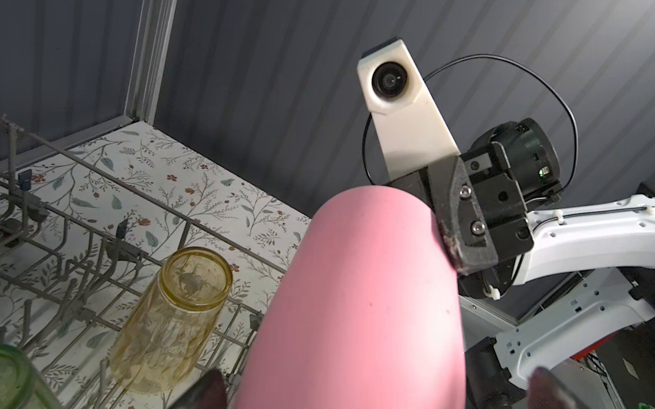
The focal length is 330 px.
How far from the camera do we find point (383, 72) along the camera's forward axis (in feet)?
0.610

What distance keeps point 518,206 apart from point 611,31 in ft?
1.717

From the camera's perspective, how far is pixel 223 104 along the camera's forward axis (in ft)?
2.370

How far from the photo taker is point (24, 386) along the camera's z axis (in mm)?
223

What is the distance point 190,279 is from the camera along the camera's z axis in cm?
31.7

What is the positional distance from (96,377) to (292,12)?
56.4 centimetres

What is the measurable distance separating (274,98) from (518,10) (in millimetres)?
468

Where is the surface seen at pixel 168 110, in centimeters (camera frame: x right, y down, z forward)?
(-33.3, -19.0, 76.3)

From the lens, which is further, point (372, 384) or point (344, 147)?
point (344, 147)

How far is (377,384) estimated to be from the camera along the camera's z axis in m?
0.081

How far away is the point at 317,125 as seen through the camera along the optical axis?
69.1 centimetres

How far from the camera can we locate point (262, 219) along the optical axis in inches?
26.65

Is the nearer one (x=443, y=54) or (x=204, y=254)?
(x=204, y=254)

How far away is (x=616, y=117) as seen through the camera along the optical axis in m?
0.530

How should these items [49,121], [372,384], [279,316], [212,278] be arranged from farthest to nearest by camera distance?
[49,121]
[212,278]
[279,316]
[372,384]

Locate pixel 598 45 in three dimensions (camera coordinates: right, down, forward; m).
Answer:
(0.453, -0.250, 0.491)

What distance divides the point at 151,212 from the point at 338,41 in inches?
16.46

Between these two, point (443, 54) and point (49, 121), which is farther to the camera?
point (49, 121)

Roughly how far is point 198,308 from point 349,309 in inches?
9.66

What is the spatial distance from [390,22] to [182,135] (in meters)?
0.502

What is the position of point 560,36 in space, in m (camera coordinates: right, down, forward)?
(0.390, -0.265, 0.500)

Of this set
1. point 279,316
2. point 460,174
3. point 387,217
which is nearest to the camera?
point 279,316

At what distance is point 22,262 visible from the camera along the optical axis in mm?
451
